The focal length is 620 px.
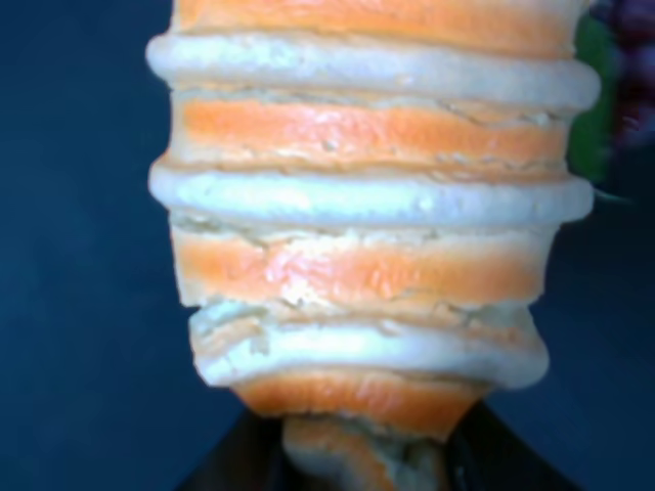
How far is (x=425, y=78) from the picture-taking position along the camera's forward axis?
0.246ft

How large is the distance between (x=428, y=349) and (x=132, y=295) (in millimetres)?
197

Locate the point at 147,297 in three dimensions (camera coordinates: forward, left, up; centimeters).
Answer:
(25.3, 7.2, -2.2)

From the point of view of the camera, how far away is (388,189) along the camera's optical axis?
0.247 ft

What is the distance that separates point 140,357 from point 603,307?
19.4cm

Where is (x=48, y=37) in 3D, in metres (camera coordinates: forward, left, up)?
(0.232, 0.103, 0.076)

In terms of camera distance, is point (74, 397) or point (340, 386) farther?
point (74, 397)

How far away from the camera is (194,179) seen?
8.1cm

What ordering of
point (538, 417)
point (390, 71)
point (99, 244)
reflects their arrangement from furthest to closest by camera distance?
point (538, 417) → point (99, 244) → point (390, 71)

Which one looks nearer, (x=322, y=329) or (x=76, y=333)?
(x=322, y=329)

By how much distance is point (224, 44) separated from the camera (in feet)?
0.256

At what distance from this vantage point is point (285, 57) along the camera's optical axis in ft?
0.248

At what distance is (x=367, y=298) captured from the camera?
7.8 centimetres

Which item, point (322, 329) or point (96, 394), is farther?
point (96, 394)

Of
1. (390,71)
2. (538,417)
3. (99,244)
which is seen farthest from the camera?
(538,417)

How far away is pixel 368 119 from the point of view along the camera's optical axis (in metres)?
0.077

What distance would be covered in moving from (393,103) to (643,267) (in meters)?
0.224

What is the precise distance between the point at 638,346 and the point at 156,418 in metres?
0.207

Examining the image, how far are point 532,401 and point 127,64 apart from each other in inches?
8.48

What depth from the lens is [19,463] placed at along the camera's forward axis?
0.266m

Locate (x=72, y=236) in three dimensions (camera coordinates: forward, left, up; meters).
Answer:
(0.247, 0.100, 0.002)

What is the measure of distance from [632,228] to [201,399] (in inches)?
7.56

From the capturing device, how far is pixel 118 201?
0.804 feet
